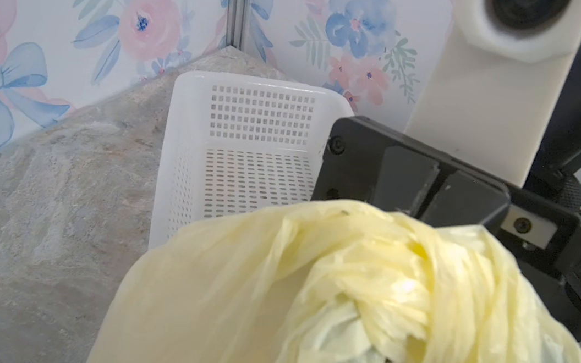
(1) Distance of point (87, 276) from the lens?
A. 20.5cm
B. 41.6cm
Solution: B. 41.6cm
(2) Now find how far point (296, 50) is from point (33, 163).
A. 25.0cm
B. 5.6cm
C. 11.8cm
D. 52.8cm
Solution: D. 52.8cm
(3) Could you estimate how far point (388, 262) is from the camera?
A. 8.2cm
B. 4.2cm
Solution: A. 8.2cm
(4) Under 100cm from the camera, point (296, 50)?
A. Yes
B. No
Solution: A. Yes
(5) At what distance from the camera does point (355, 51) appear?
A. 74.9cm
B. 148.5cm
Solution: A. 74.9cm
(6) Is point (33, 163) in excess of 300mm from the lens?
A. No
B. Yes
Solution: B. Yes
